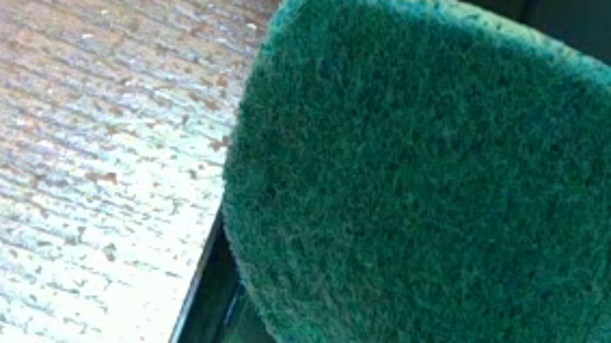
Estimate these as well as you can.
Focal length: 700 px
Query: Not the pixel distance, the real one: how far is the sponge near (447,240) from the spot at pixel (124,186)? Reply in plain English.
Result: The distance from the sponge near (447,240) to the spot at pixel (124,186) is 98 millimetres.
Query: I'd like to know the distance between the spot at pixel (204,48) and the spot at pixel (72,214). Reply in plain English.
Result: The segment joining the spot at pixel (204,48) and the spot at pixel (72,214) has a length of 46 millimetres.
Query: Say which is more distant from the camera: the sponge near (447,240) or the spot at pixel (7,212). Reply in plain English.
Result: Of the sponge near (447,240) and the spot at pixel (7,212), the camera is farther from the spot at pixel (7,212).
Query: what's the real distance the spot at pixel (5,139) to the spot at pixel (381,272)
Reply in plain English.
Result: Between the spot at pixel (5,139) and the spot at pixel (381,272), the distance is 107 millimetres.
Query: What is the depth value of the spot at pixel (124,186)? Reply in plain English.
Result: From the viewpoint of this photo, the spot at pixel (124,186) is 163 millimetres away.
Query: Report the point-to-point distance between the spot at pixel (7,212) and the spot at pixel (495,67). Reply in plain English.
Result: The spot at pixel (7,212) and the spot at pixel (495,67) sit about 121 millimetres from each other.
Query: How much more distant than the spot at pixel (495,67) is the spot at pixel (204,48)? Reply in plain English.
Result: Relative to the camera, the spot at pixel (204,48) is deeper than the spot at pixel (495,67) by 75 millimetres.
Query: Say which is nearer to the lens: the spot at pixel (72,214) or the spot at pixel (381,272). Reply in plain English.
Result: In the depth comparison of the spot at pixel (72,214) and the spot at pixel (381,272), the closer one is the spot at pixel (381,272).
